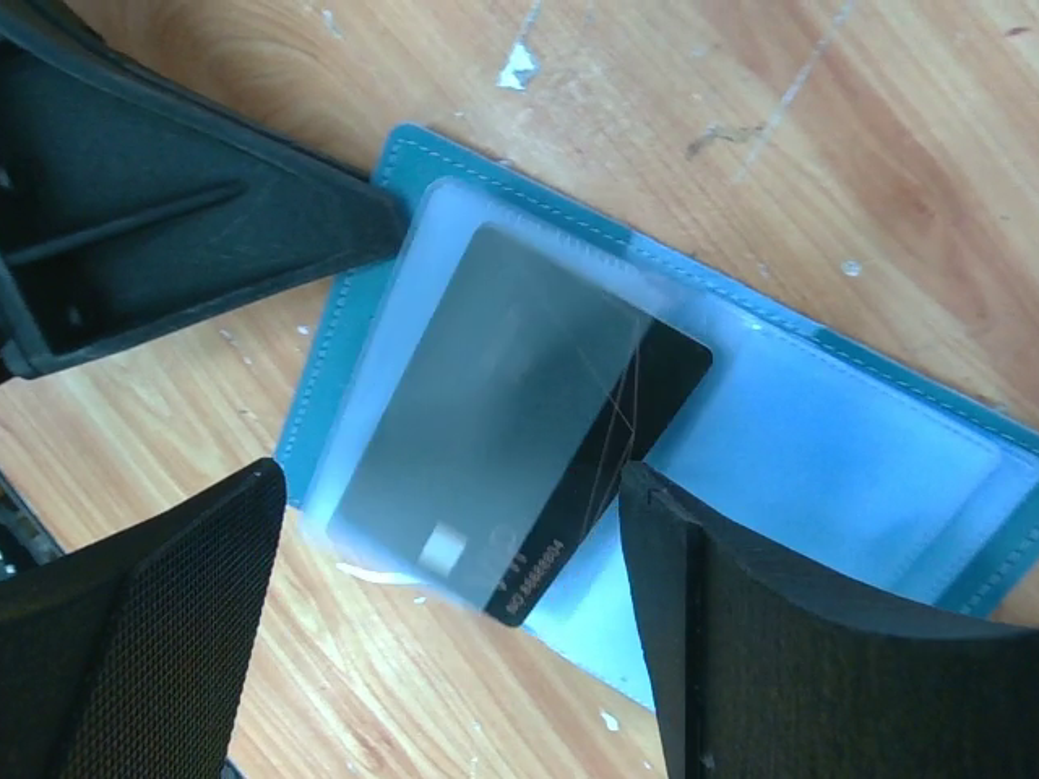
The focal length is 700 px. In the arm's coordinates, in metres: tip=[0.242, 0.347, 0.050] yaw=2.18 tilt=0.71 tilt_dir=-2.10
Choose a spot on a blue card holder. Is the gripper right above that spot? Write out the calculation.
Blue card holder: pixel (832, 447)
Where the gripper would land: (481, 450)
Gap right in the picture: about 0.076 m
Gap up in the picture: about 0.007 m
Picture right, in the arm's axes = (cos(yaw), sin(yaw)) = (cos(2.18), sin(2.18)) = (-0.572, 0.820)
Picture up, in the arm's axes = (-sin(yaw), cos(yaw)) = (-0.820, -0.572)
Move = gap right * picture right + gap up * picture up = 0.076 * (-0.572, 0.820) + 0.007 * (-0.820, -0.572) = (-0.049, 0.058) m
Goal = tip + move = (0.242, 0.347) + (-0.049, 0.058) = (0.193, 0.405) m
Distance to move = sqrt((-0.049)^2 + 0.058^2) = 0.076 m
Lined up (within 0.02 m)? 0.076 >= 0.02, so no
